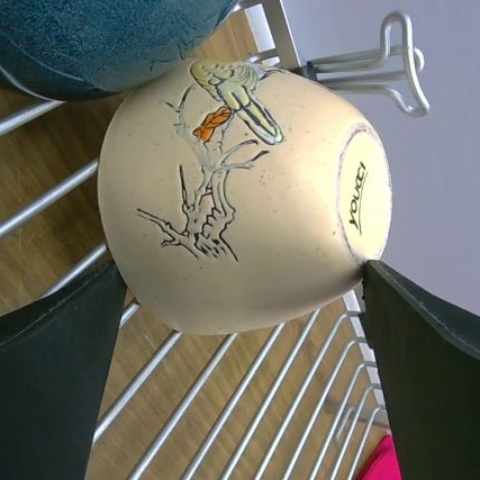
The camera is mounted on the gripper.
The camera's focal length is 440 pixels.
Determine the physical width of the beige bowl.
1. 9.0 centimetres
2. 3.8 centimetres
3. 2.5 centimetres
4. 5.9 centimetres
1. 9.0 centimetres
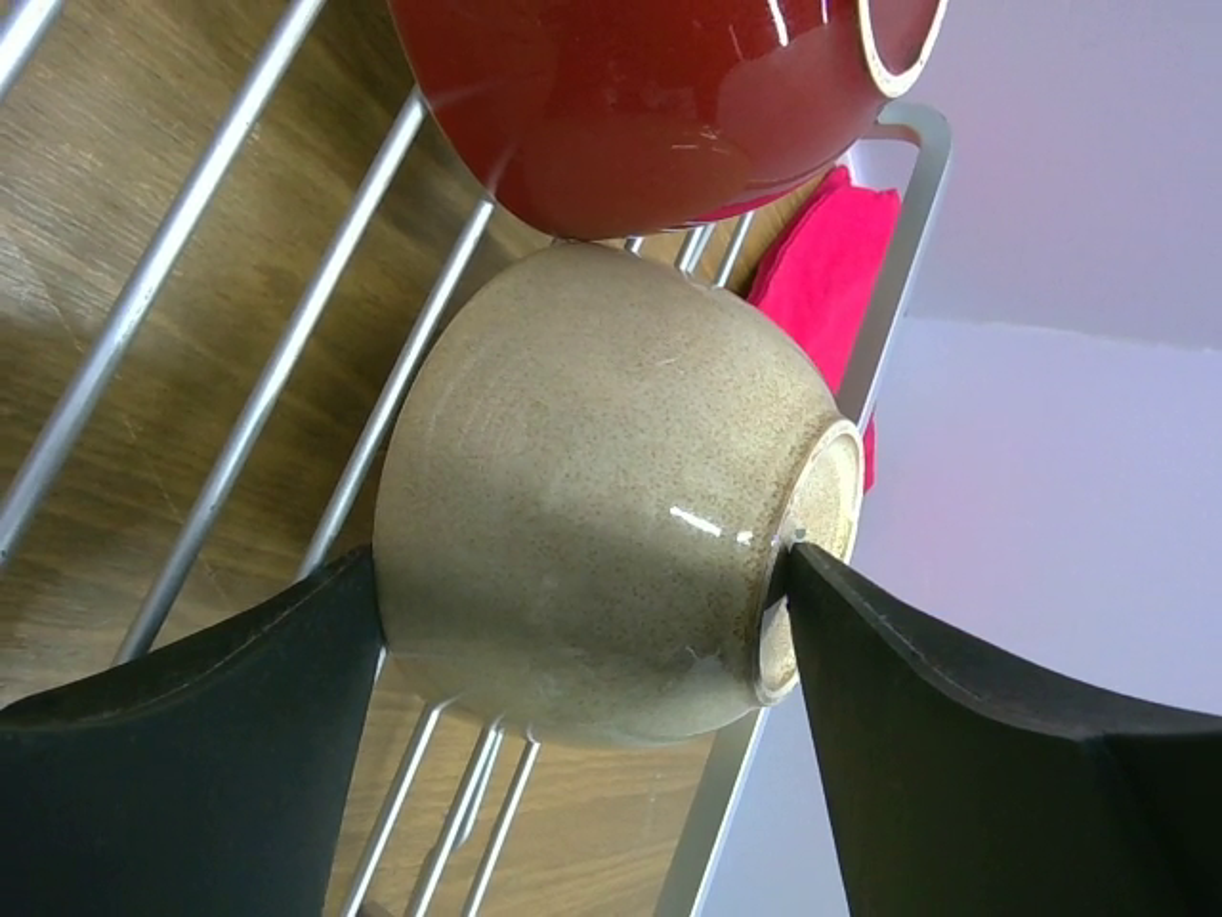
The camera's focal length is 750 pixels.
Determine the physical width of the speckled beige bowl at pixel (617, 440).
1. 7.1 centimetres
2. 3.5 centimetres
1. 7.1 centimetres
